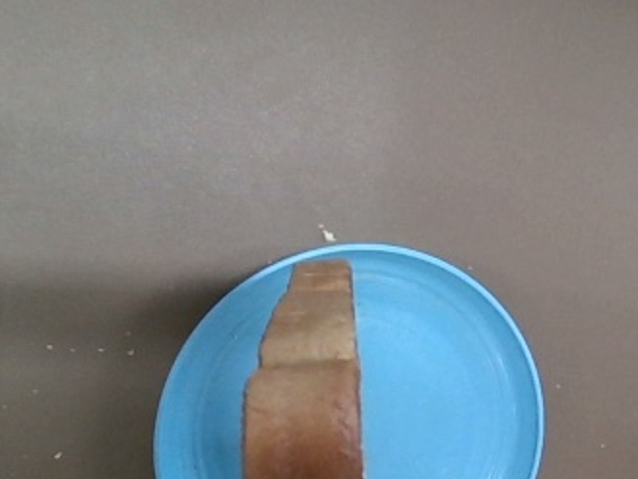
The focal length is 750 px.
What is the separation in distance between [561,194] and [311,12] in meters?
0.163

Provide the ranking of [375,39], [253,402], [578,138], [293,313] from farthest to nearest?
1. [578,138]
2. [375,39]
3. [293,313]
4. [253,402]

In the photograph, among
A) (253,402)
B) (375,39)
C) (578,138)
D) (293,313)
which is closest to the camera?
(253,402)

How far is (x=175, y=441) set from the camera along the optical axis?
0.357 m

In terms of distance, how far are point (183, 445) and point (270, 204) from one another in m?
0.125

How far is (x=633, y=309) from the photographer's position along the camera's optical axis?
41.9 cm

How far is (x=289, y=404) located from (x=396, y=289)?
0.878 ft

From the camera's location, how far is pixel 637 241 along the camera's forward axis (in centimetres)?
41.7

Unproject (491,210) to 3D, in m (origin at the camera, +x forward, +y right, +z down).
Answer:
(0.399, 0.092, -0.015)

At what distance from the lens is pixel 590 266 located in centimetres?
41.2

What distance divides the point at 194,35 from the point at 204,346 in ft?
0.476

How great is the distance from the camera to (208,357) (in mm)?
359

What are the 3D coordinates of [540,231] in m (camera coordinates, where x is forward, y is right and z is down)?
(0.405, 0.121, -0.004)

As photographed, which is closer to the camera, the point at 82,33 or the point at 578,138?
the point at 82,33

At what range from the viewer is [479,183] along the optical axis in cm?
39.6

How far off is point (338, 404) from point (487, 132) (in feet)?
1.002

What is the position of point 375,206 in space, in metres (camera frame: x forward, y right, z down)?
(0.386, 0.029, -0.016)

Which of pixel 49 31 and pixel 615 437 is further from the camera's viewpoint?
pixel 615 437

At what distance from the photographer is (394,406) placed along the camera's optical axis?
0.388m

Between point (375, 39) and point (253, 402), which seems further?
point (375, 39)

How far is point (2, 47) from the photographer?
34.9cm

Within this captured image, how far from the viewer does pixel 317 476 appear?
0.109m

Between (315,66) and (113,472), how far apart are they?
0.222 metres
